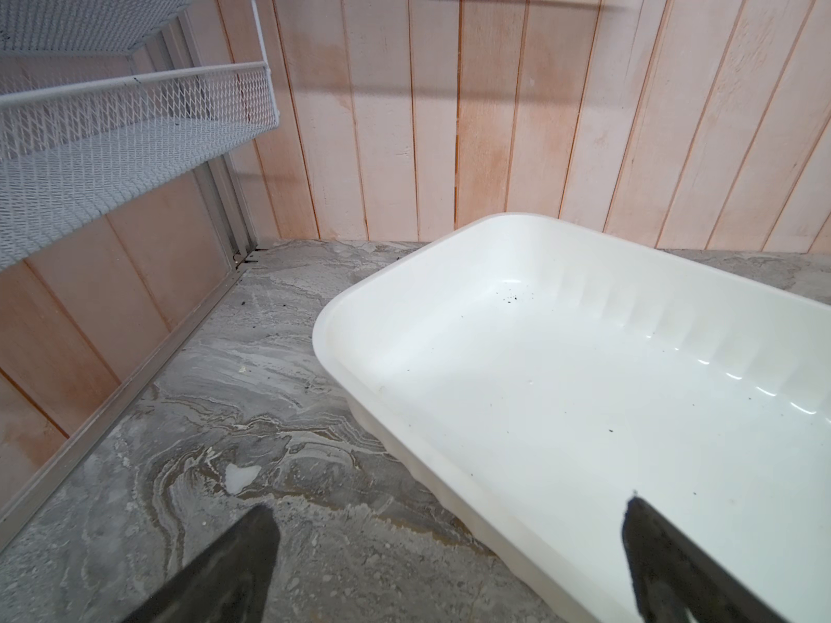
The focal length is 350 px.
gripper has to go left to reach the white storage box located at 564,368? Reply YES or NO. NO
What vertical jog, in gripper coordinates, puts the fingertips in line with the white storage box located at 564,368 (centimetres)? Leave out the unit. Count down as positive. 6.7
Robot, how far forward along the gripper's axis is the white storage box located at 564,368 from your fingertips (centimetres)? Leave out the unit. 16.2
